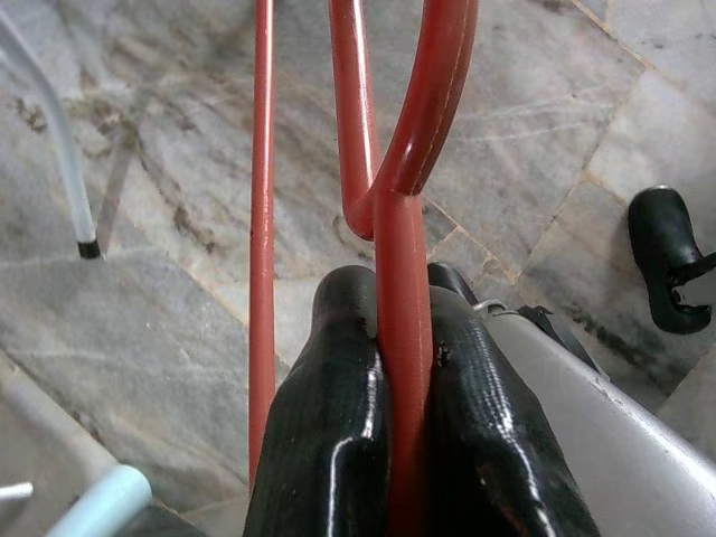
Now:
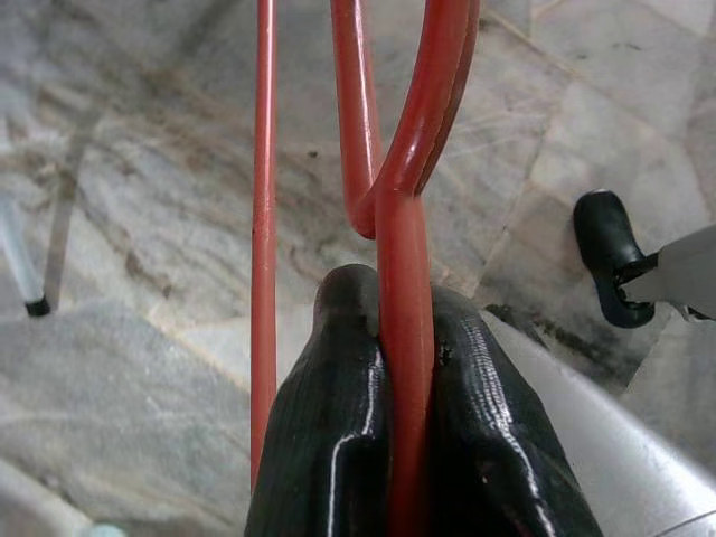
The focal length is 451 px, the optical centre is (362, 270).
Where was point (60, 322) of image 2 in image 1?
[108, 266]
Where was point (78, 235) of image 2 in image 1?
[133, 184]
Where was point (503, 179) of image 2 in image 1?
[559, 167]
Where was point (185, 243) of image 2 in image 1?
[232, 201]
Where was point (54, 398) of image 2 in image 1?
[94, 339]
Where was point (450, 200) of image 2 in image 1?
[501, 184]
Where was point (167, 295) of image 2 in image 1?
[210, 251]
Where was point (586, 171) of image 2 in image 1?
[649, 166]
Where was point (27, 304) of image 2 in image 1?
[79, 245]
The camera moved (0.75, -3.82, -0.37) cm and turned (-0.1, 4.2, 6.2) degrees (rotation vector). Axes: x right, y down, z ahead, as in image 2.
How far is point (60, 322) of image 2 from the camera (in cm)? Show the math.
Same point in image 1: (108, 266)
Lens distortion: small
Corrected for the turn = (108, 266) rotated by (0.1, -4.2, -6.2) degrees = (64, 296)
Shift in y = 296 - 322 = -26 px
Pixels from centre = 296 - 270 = 26 px
Depth = (focal length · move down - pixels from centre · move ahead) / shift = (451 · (-3.82) - 26 · (-0.37)) / (-26) = (-1722.82 - (-9.62)) / (-26) = -1713.2 / (-26) = 65.9 cm
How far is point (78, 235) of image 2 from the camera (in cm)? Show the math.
Same point in image 1: (133, 184)
Lens distortion: small
Corrected for the turn = (133, 184) rotated by (0.1, -4.2, -6.2) degrees = (81, 208)
Shift in y = 208 - 235 = -27 px
Pixels from centre = 208 - 270 = -62 px
Depth = (focal length · move down - pixels from centre · move ahead) / shift = (451 · (-3.82) - (-62) · (-0.37)) / (-27) = (-1722.82 - 22.94) / (-27) = -1745.76 / (-27) = 64.7 cm
